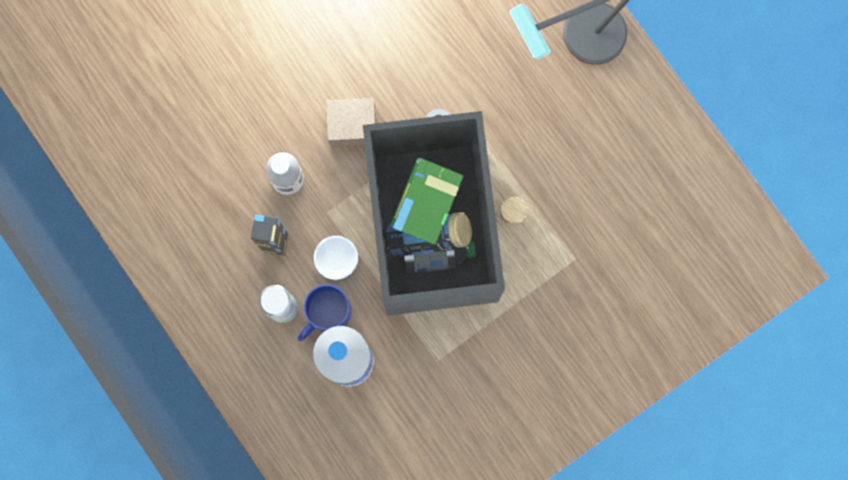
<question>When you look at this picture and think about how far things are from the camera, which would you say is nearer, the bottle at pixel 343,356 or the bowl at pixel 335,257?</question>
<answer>Of the bowl at pixel 335,257 and the bottle at pixel 343,356, the one nearer the lens is the bottle.</answer>
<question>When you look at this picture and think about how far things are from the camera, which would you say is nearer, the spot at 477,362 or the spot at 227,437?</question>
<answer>Of the spot at 227,437 and the spot at 477,362, the one nearer the lens is the spot at 477,362.</answer>
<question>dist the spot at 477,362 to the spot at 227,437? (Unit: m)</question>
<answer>The vector from the spot at 477,362 to the spot at 227,437 has a length of 0.8 m.</answer>
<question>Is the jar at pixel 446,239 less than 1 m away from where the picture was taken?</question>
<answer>No.</answer>
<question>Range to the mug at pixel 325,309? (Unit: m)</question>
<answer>In this image, the depth of the mug at pixel 325,309 is roughly 2.5 m.</answer>
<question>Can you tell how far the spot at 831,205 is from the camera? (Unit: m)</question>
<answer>The z-distance from the camera to the spot at 831,205 is 3.4 m.</answer>
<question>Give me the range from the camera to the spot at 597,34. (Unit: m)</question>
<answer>The spot at 597,34 lies at roughly 2.5 m from the camera.</answer>
